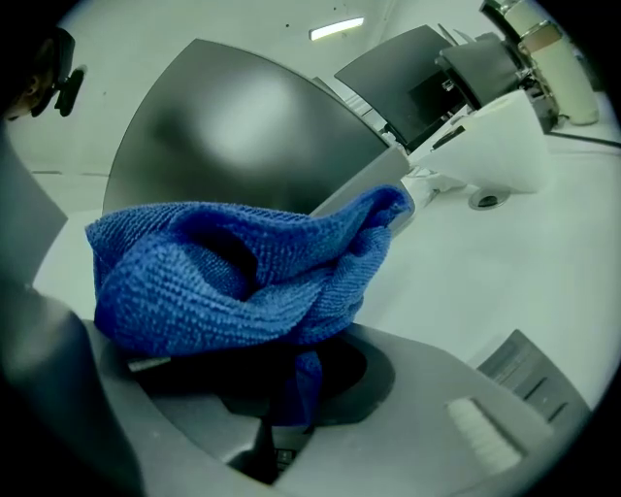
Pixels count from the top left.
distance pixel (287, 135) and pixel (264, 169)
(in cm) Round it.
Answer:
About 12 cm
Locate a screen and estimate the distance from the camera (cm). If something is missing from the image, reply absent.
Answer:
(233, 135), 33 cm
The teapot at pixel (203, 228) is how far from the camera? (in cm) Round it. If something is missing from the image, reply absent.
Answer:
absent
